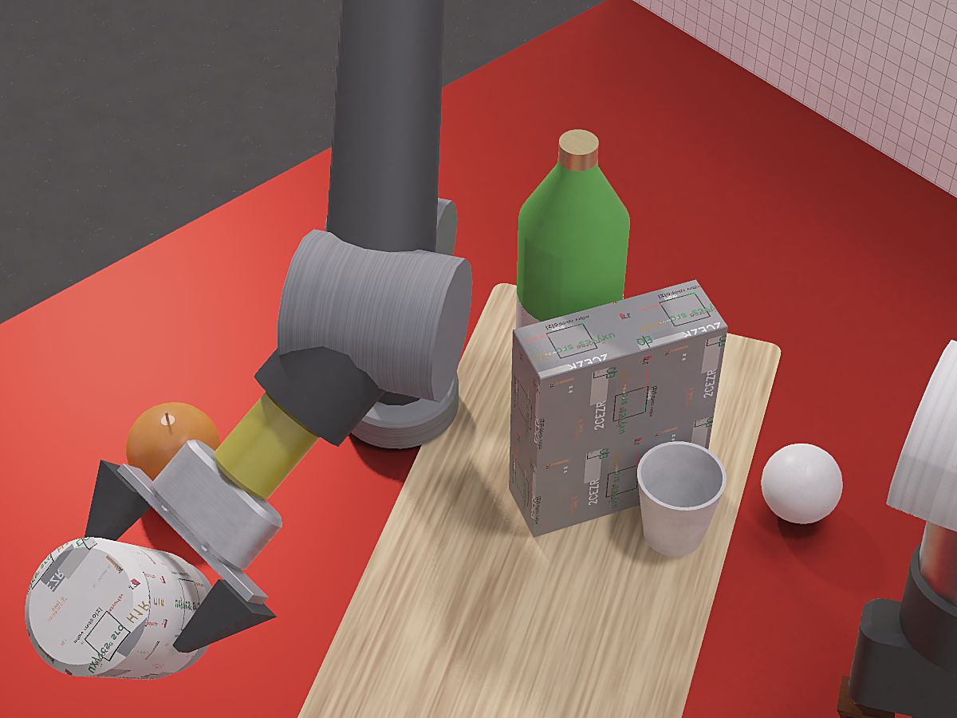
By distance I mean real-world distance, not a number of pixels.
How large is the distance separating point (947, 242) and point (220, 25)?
1.881 m

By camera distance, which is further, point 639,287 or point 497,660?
point 639,287

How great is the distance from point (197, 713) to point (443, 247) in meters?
0.411

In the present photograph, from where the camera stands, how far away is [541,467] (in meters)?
1.316

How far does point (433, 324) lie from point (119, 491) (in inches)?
8.20

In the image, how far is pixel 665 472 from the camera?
53.96 inches

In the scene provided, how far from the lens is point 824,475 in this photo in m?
1.352

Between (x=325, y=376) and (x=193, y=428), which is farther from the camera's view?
(x=193, y=428)

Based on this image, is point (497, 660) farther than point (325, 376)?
Yes

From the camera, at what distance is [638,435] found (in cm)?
133.4

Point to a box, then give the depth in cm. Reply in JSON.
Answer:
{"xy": [608, 400], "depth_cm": 128.8}

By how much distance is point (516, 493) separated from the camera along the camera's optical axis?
1396mm

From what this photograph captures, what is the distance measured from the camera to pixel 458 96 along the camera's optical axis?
1.793 meters

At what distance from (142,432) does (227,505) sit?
0.479 m

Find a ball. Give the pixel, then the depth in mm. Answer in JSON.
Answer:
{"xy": [801, 483], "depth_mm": 1348}

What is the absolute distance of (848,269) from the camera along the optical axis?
160.8 cm

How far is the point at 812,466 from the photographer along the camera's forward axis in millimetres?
1352

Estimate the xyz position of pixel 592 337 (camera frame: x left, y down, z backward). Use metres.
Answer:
(-0.087, -0.016, -1.268)

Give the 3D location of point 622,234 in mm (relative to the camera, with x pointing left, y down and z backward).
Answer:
(-112, -97, -1289)
